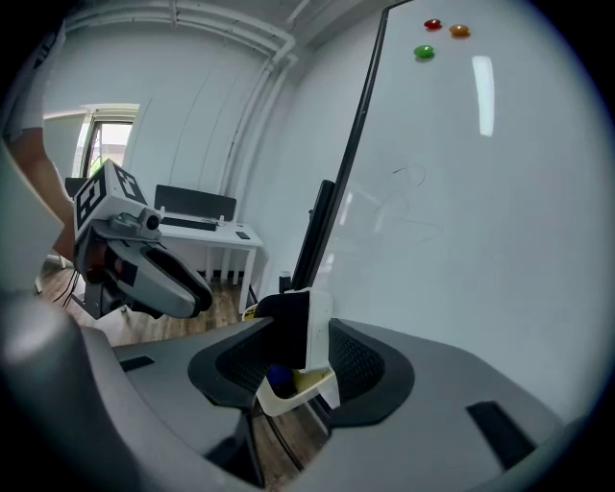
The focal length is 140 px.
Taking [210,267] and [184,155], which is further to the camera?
[210,267]

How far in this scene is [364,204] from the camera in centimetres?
15.5

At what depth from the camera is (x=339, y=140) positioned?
2.219ft

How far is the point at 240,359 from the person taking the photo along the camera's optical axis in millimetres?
63

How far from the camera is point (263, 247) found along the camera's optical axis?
4.354 ft

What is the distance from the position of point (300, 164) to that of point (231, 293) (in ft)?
4.770

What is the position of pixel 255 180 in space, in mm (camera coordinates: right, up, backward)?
(-549, 721, -1435)

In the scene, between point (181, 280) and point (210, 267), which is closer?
point (181, 280)

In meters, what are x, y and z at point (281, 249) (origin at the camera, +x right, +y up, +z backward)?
(-0.186, -0.019, -1.064)

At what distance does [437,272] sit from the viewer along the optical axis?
0.091 meters

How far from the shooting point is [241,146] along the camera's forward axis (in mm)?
1243

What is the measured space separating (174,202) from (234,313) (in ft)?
3.931

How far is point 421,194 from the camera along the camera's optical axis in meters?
0.105

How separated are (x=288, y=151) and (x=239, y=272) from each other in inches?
56.70

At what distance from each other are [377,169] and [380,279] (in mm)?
120

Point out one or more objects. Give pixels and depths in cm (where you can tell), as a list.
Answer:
- eraser (293, 328): 9.6 cm
- cream whiteboard box (297, 392)
- white desk (207, 235): 91.6 cm

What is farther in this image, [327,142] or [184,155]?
[184,155]

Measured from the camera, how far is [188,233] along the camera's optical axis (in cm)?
84.9
